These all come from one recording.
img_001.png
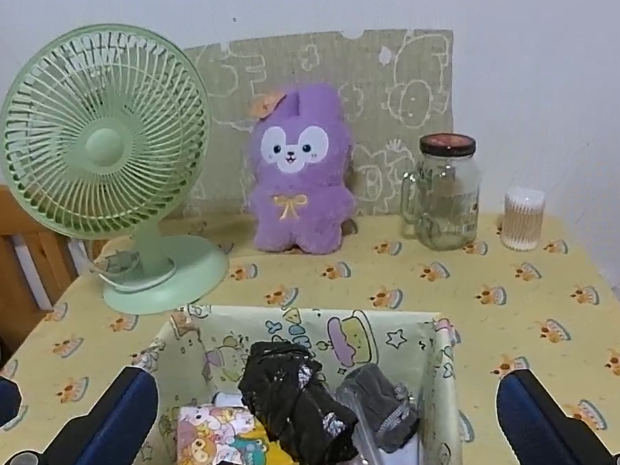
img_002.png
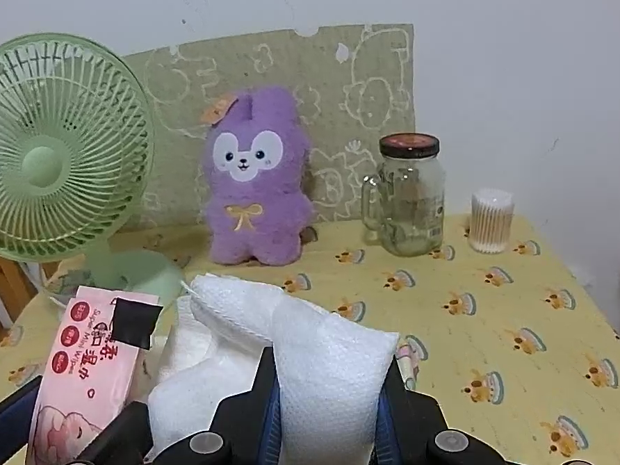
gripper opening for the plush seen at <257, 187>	12 centimeters
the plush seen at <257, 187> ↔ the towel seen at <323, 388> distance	42 centimeters
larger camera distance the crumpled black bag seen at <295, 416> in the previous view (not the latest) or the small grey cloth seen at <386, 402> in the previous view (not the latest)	The small grey cloth
